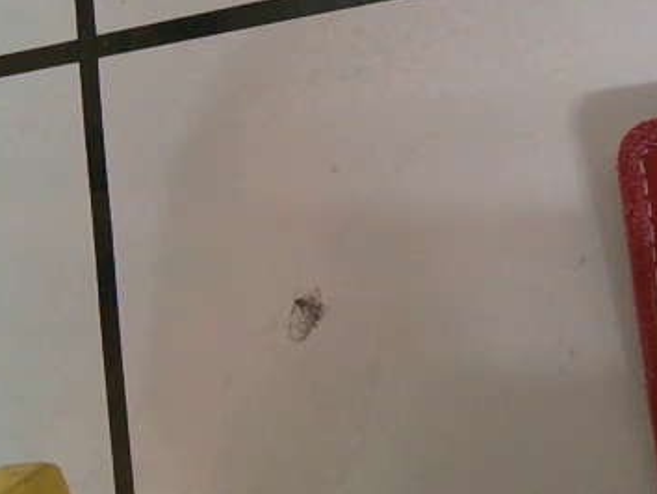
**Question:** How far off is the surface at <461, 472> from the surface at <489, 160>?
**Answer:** About 4.6 centimetres

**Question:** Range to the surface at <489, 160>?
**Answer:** About 10.5 centimetres

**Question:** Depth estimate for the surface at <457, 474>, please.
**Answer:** About 10.8 centimetres

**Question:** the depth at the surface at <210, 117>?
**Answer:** About 12.4 centimetres

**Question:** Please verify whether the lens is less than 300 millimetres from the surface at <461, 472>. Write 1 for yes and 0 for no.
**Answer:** 1

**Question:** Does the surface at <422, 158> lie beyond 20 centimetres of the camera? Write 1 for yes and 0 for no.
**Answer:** 0

